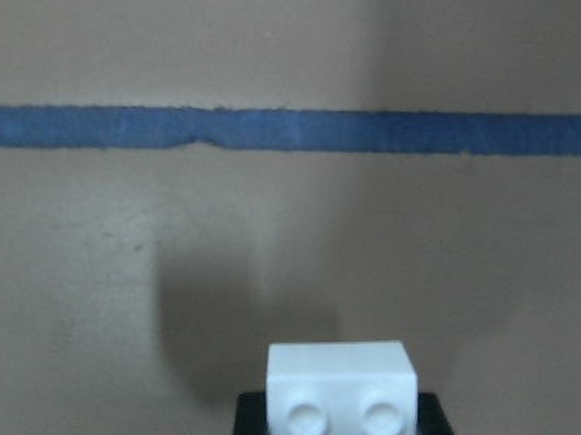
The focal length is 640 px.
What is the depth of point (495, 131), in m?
0.158
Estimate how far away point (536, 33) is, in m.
0.155
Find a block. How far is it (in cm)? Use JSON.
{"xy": [341, 398], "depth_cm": 13.5}
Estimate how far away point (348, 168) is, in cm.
15.9
